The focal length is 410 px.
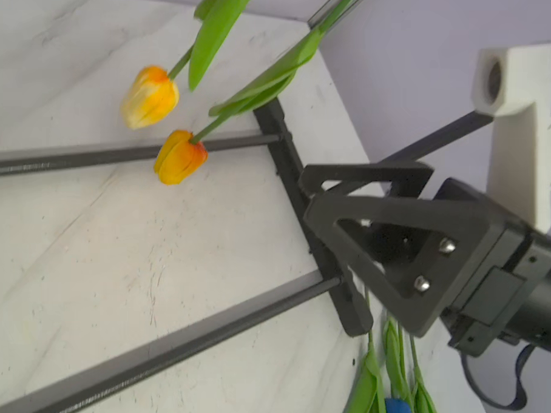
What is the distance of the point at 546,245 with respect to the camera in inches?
8.86

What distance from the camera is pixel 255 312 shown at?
1.469 feet

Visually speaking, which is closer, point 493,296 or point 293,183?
point 493,296

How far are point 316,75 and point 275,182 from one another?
0.256 metres

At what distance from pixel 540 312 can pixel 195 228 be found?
28.5cm

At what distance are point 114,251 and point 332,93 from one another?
0.502 meters

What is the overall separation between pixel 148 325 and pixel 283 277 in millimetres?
191

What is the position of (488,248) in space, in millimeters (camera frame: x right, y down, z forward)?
(93, 18, 218)

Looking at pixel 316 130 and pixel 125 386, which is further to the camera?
pixel 316 130

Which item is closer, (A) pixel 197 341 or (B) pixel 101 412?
(B) pixel 101 412

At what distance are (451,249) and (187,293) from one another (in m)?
0.250

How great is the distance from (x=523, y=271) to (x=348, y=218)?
3.08 inches

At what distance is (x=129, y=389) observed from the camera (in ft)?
1.062

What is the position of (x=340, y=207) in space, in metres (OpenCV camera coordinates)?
(0.031, 0.001, 0.229)

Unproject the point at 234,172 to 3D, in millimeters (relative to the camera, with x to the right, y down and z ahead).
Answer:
(-53, -39, 506)

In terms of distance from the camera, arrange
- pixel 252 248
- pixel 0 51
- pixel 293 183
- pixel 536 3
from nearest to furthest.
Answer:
1. pixel 0 51
2. pixel 252 248
3. pixel 293 183
4. pixel 536 3

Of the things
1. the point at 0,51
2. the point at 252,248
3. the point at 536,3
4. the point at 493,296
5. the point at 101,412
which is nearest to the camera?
the point at 493,296

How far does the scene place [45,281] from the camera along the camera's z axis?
302 millimetres

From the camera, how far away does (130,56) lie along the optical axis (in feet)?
1.484

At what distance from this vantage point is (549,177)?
24.9cm

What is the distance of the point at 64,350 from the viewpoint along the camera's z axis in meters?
0.295

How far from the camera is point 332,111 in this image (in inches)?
28.40

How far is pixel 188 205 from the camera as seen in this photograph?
1.436ft
